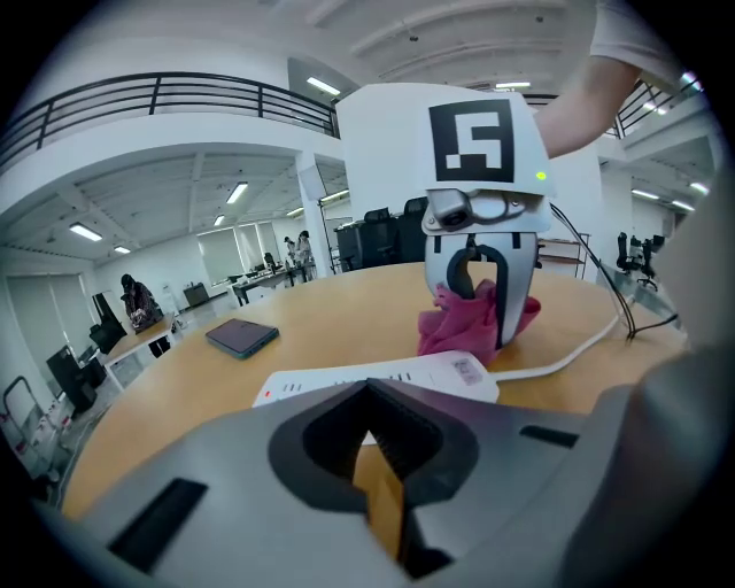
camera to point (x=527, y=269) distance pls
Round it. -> roughly 11 centimeters
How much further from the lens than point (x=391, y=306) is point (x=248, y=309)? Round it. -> roughly 10 centimeters
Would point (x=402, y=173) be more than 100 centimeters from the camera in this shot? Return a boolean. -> true
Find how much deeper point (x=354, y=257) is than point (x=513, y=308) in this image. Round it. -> roughly 225 centimeters
